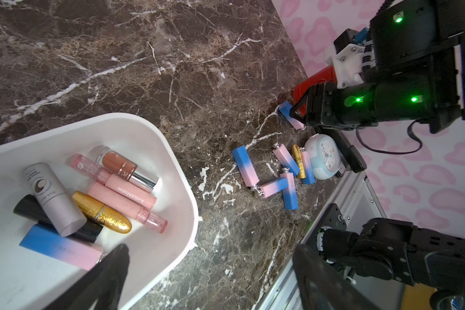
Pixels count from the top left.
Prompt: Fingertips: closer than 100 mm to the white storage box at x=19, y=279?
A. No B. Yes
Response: A

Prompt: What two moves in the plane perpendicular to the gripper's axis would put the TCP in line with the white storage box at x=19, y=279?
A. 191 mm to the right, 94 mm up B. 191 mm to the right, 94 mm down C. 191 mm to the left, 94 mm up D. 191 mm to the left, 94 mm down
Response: D

